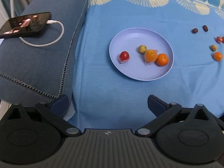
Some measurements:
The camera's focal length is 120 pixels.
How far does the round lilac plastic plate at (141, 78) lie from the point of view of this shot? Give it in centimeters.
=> 32.4 centimeters
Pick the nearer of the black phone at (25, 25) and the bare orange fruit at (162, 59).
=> the black phone
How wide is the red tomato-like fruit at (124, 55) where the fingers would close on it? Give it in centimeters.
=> 3.2 centimeters
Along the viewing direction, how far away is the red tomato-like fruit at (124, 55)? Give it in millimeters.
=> 335 millimeters
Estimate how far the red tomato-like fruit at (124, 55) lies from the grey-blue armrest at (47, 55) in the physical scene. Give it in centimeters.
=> 20.0 centimeters
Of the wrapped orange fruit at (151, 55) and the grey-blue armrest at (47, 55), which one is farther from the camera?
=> the wrapped orange fruit
